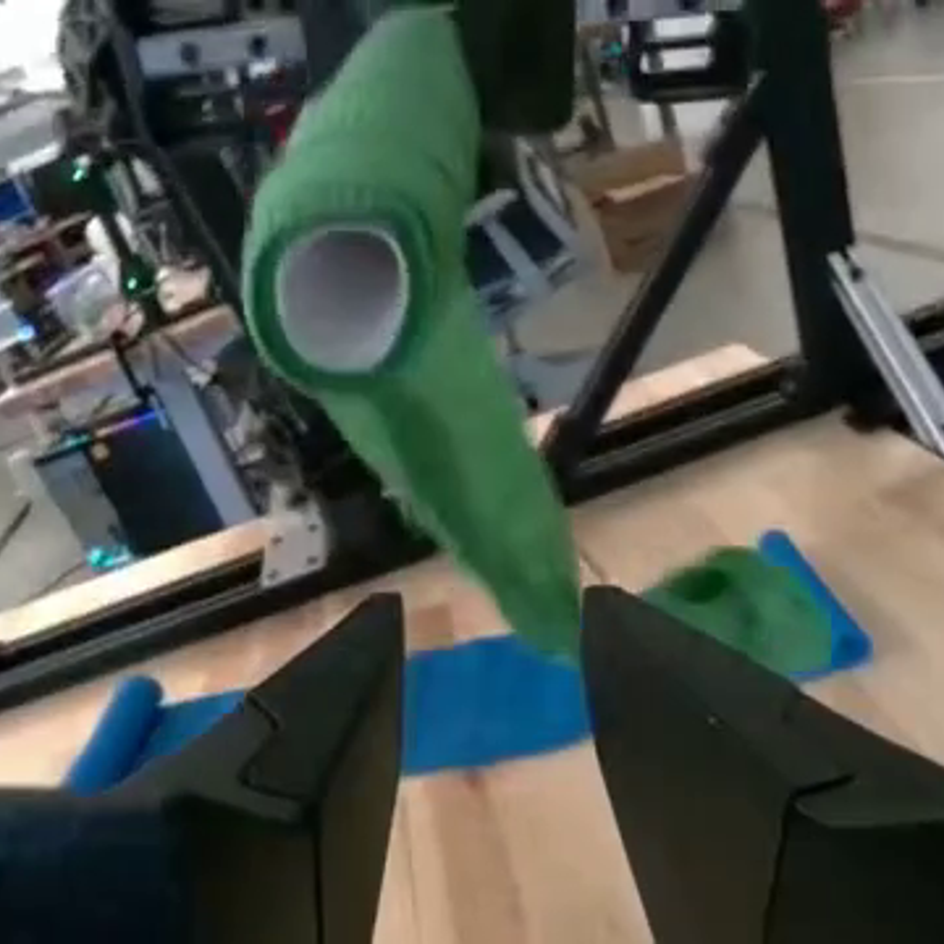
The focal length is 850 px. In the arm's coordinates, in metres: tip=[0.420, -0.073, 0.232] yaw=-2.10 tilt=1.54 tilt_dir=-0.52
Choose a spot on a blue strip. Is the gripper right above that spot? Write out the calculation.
Blue strip: pixel (478, 706)
Spot straight below the gripper: below the picture
Offset right in the picture ≈ -0.056 m
Offset up in the picture ≈ 0.293 m
Picture right, in the arm's axes = (cos(yaw), sin(yaw)) = (cos(-2.10), sin(-2.10)) = (-0.505, -0.863)
Picture up, in the arm's axes = (-sin(yaw), cos(yaw)) = (0.863, -0.505)
Move = offset right * picture right + offset up * picture up = -0.056 * (-0.505, -0.863) + 0.293 * (0.863, -0.505) = (0.281, -0.100) m
Goal = tip + move = (0.420, -0.073) + (0.281, -0.100) = (0.701, -0.173) m
Length of the move = sqrt(0.281^2 + (-0.100)^2) = 0.298 m
Lined up (within 0.02 m)? 0.298 >= 0.02, so no
